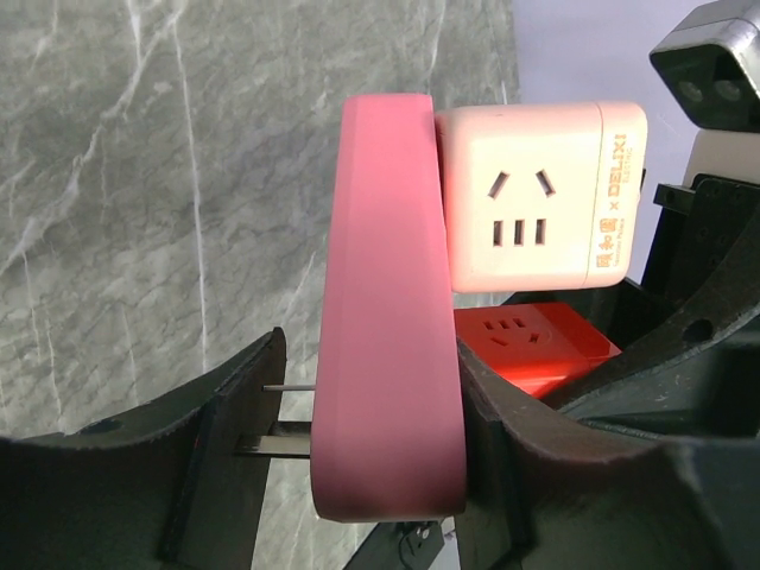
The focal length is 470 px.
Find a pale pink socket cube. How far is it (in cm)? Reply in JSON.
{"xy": [542, 178], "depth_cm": 13.4}
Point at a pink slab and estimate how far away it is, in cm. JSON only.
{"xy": [386, 424], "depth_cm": 9.1}
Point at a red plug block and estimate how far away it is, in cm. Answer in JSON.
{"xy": [539, 344], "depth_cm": 17.0}
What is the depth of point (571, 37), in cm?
47.4
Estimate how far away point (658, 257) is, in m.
0.203
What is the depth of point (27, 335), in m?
0.200
